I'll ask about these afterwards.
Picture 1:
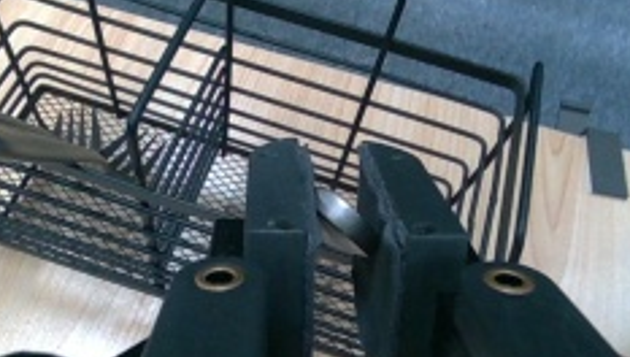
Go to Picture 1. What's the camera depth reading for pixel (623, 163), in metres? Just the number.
0.35

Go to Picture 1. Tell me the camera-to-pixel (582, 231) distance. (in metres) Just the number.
0.32

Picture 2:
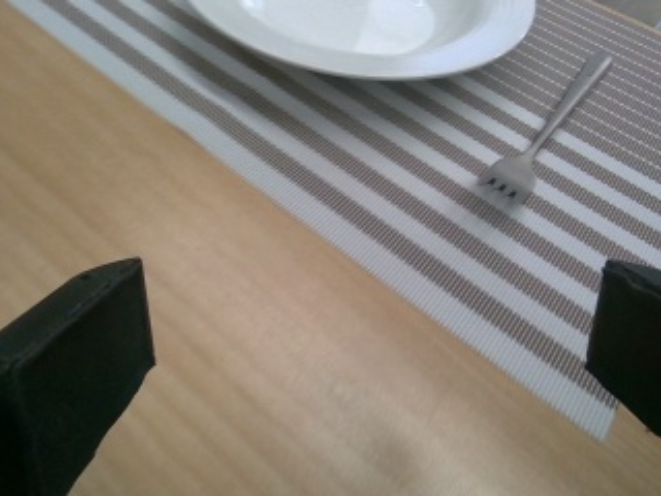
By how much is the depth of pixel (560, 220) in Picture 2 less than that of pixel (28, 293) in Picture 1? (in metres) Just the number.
0.04

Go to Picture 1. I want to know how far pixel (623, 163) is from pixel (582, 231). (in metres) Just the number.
0.06

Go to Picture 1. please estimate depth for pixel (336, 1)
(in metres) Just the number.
1.30

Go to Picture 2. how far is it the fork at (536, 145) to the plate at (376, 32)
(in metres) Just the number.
0.12

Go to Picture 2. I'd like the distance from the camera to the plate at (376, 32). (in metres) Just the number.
0.28

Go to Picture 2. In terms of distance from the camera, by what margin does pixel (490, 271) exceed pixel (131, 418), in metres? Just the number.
0.05

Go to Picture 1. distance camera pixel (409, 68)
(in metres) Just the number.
1.24

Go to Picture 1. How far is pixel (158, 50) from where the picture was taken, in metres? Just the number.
0.34

